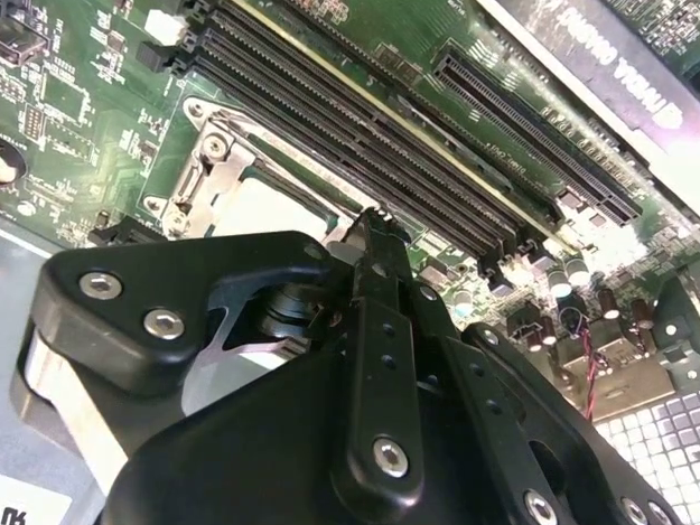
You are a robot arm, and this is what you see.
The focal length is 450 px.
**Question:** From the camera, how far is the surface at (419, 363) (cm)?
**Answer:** 10.3cm

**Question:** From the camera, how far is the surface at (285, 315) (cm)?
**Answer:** 10.7cm

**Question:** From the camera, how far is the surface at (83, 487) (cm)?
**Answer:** 17.9cm

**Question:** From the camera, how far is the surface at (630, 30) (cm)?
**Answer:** 6.7cm

